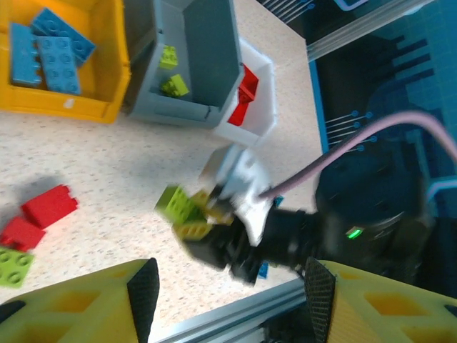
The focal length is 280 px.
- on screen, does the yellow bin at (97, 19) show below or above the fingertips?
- above
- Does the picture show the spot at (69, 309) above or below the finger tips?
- below
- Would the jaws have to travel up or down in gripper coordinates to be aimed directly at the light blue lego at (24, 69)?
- up
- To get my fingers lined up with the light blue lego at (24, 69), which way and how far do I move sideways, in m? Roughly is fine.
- 0.22 m left
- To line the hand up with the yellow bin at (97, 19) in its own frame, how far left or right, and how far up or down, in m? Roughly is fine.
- 0.18 m left; 0.09 m up
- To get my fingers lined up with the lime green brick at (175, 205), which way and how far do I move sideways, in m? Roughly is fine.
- 0.06 m left
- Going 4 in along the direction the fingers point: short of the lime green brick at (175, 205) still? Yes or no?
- yes
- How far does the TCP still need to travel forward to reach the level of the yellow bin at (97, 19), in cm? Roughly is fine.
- 34 cm
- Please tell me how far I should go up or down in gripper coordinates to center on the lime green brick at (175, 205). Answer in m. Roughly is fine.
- 0.09 m down
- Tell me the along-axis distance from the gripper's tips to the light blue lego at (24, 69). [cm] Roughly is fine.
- 23 cm
